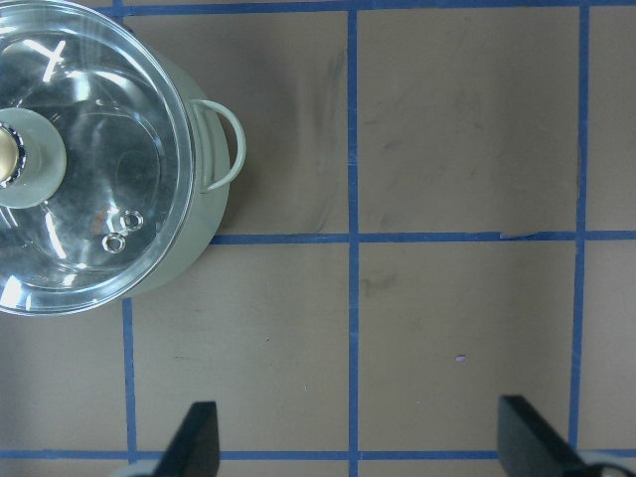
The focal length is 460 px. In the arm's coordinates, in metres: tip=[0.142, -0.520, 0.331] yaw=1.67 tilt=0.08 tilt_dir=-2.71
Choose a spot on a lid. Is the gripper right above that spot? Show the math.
Lid: pixel (79, 149)
Where the gripper would land: (341, 288)
Gap right in the picture ≈ -0.231 m
Gap up in the picture ≈ 0.138 m
Picture right, in the arm's axes = (cos(yaw), sin(yaw)) = (cos(1.67), sin(1.67)) = (-0.099, 0.995)
Picture up, in the arm's axes = (-sin(yaw), cos(yaw)) = (-0.995, -0.099)
Move = gap right × picture right + gap up × picture up = -0.231 × (-0.099, 0.995) + 0.138 × (-0.995, -0.099) = (-0.114, -0.244) m
New position = tip + move = (0.142, -0.520) + (-0.114, -0.244) = (0.028, -0.764) m
Distance to move = √((-0.114)² + (-0.244)²) = 0.269 m
Lined up (within 0.02 m)? 0.269 ≥ 0.02, so no
